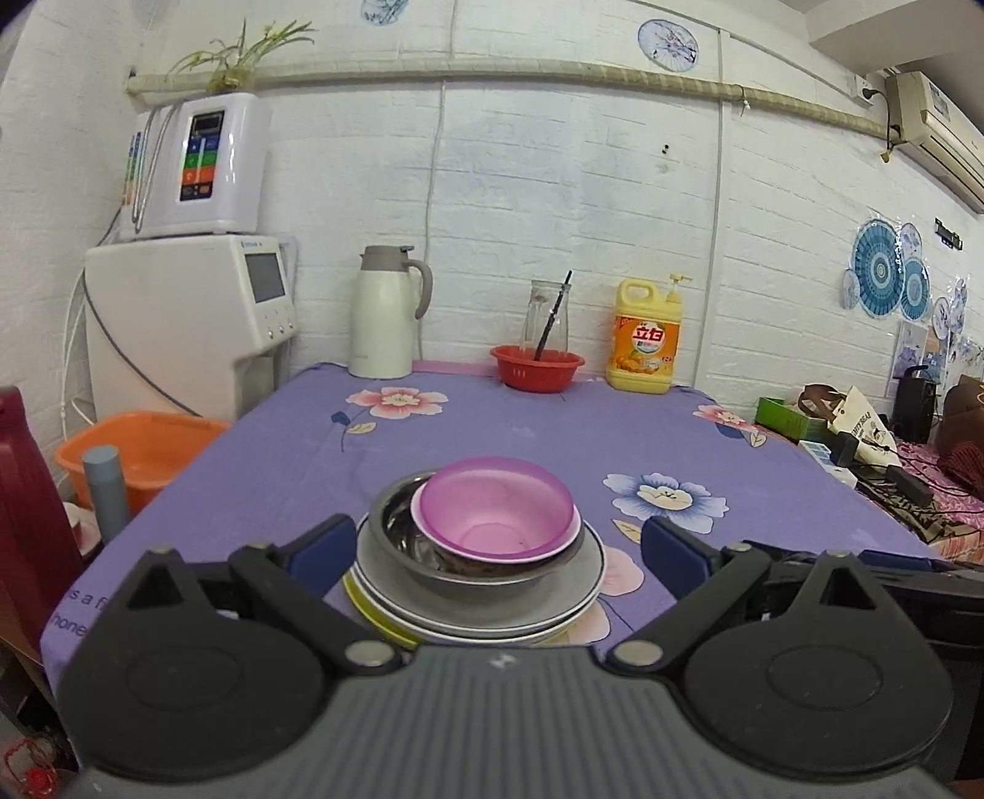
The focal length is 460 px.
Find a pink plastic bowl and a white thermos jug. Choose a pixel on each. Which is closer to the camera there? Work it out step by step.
Pink plastic bowl: at (483, 509), depth ~ 32.6 cm
White thermos jug: at (387, 311), depth ~ 82.3 cm
Depths: 32.6 < 82.3
Closer: pink plastic bowl
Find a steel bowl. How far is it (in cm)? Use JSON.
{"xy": [391, 525], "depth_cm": 28.5}
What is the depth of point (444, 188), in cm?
88.9
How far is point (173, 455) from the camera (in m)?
0.714
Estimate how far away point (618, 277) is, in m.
0.985
